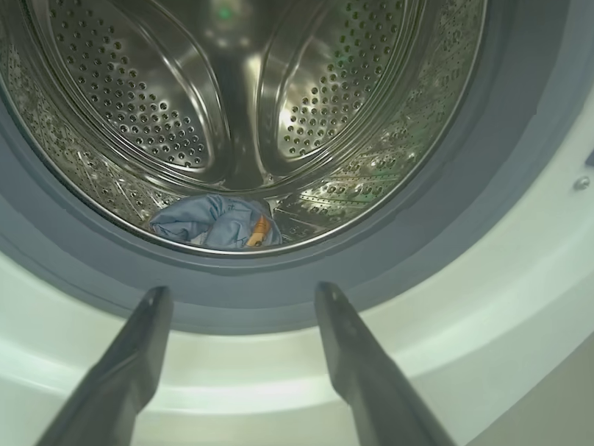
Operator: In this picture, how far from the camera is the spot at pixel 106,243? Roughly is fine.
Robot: Roughly 22cm.
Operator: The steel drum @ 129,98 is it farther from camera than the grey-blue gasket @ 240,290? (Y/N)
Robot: Y.
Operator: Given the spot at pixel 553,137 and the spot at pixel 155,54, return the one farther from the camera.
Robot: The spot at pixel 155,54.
